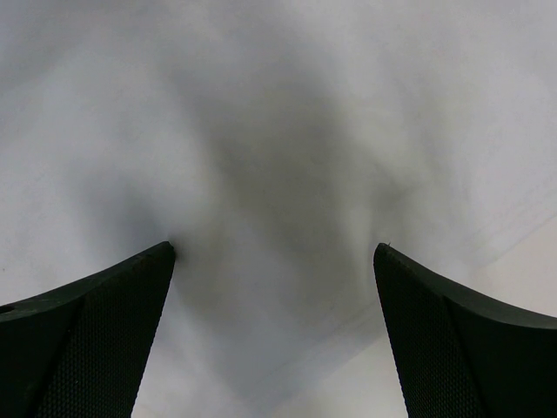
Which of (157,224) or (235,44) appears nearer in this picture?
(235,44)

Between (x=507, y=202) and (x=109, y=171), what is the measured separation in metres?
0.17

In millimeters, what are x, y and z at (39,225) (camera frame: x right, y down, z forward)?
(-100, 8, 137)

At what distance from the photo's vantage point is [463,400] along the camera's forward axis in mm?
75

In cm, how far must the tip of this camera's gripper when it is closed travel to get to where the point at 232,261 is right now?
1.9

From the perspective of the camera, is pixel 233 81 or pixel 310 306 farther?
pixel 310 306

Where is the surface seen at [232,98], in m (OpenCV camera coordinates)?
(-0.020, -0.040, 0.128)

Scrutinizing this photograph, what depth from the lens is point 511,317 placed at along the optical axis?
0.07 metres

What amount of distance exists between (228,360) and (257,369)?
0.053 feet

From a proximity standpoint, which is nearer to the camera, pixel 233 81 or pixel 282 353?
pixel 233 81

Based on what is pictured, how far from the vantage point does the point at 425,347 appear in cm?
9.4

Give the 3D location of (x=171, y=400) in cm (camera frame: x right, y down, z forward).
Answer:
(-6.1, 10.3, 18.0)

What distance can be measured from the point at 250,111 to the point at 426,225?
0.09 meters

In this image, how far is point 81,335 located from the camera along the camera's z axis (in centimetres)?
8.2

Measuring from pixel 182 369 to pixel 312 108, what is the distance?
142 mm

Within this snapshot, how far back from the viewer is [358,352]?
0.18m

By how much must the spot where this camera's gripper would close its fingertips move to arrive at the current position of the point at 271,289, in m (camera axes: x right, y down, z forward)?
(-0.001, 0.020, 0.012)

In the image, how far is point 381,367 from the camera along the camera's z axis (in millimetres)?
188

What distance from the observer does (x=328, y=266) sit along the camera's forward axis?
0.524 ft

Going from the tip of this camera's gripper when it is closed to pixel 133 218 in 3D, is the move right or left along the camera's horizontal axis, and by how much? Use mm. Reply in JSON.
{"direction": "left", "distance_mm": 57}

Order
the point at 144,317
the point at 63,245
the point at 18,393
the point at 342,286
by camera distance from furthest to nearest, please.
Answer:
the point at 342,286 > the point at 63,245 > the point at 144,317 > the point at 18,393

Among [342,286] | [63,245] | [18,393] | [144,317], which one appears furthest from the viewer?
[342,286]

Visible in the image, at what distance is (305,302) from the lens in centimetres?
16.6

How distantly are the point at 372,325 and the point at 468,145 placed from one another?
9.8 centimetres

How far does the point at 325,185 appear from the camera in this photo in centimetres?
14.5

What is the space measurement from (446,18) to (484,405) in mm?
126

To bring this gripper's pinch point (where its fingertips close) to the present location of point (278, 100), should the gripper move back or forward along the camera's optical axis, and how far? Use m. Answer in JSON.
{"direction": "back", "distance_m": 0.019}
